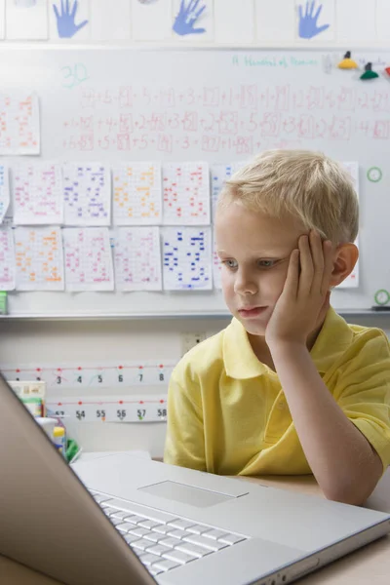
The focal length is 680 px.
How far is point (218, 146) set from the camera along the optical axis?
2.38 meters

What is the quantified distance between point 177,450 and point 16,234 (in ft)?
4.90

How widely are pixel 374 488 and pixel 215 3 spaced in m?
1.97

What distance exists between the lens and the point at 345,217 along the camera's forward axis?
41.5 inches

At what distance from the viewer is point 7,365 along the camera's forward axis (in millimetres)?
2281

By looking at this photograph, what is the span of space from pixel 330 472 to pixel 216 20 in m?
1.96

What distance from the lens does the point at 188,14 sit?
2355mm

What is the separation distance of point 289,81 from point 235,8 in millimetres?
313

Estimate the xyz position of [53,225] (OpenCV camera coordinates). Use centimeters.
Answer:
(-49, -23, 234)

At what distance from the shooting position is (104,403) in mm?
2355

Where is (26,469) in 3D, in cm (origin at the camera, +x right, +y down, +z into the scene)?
(-9, 10, 38)

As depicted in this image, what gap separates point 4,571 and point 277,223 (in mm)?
611

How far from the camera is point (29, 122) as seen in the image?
7.64ft

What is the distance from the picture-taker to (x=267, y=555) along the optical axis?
496 millimetres

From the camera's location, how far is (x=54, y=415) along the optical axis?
233 centimetres

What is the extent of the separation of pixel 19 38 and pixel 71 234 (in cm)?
69

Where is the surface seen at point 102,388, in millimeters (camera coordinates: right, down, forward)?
(-318, 332, 2352)

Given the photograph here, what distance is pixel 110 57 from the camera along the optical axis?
2.34 meters
